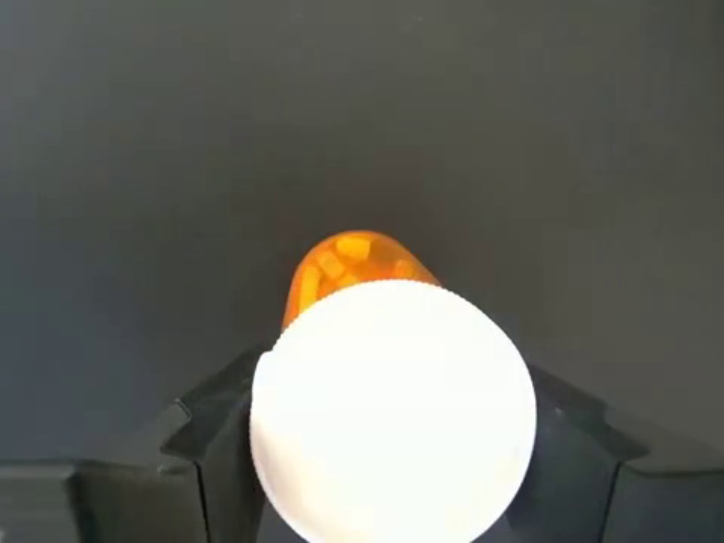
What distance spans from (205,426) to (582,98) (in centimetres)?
15.2

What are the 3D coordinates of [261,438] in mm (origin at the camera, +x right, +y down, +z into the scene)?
(-15, 25, 71)

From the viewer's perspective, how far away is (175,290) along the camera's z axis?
147mm

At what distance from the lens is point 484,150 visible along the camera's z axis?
157 millimetres

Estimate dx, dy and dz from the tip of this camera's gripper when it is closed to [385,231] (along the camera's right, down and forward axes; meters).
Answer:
(0.004, -0.033, 0.046)

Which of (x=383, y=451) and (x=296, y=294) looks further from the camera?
(x=296, y=294)

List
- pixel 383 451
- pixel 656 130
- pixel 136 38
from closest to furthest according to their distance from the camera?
pixel 383 451 → pixel 136 38 → pixel 656 130

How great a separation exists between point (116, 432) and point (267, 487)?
10.5 cm

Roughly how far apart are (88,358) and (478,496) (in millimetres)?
126

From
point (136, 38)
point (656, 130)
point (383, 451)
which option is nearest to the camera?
point (383, 451)

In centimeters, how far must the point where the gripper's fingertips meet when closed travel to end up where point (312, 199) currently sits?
6.1

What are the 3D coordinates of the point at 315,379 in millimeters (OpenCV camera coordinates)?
(-7, 16, 72)

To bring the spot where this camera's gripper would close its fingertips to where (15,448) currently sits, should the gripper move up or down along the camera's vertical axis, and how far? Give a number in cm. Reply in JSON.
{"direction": "down", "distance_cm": 3.6}

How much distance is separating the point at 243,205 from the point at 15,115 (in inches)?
2.67

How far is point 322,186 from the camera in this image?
0.15m

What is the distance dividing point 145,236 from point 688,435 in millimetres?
207

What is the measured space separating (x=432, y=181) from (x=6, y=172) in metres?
0.13

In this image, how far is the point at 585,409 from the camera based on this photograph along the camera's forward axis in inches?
2.91

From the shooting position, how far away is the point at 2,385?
142mm

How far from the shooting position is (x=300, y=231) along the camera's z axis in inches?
5.93

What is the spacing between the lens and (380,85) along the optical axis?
0.15 metres

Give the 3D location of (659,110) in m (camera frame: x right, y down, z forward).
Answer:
(0.097, -0.052, 0.165)

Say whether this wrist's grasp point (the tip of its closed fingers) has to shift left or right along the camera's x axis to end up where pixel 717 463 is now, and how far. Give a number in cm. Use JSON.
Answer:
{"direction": "right", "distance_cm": 3.9}

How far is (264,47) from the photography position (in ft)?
0.46

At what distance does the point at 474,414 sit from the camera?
0.07 metres

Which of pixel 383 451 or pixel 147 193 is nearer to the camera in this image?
pixel 383 451
